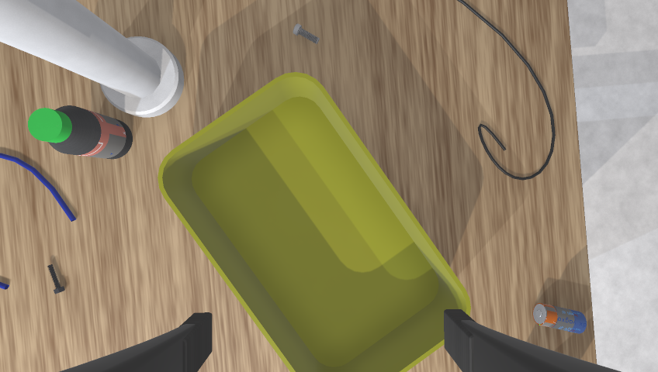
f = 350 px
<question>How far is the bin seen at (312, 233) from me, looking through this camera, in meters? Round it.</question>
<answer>The depth is 0.43 meters.</answer>
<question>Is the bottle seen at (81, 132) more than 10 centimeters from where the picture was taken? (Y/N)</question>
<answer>Y.</answer>
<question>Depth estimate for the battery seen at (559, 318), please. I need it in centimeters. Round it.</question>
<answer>42 centimeters from the camera.</answer>
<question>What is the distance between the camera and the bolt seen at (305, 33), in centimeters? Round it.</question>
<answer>Its depth is about 42 centimeters.</answer>
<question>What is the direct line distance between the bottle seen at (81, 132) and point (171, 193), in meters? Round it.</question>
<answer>Around 0.10 meters, point to point.</answer>
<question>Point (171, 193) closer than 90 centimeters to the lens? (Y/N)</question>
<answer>Y.</answer>
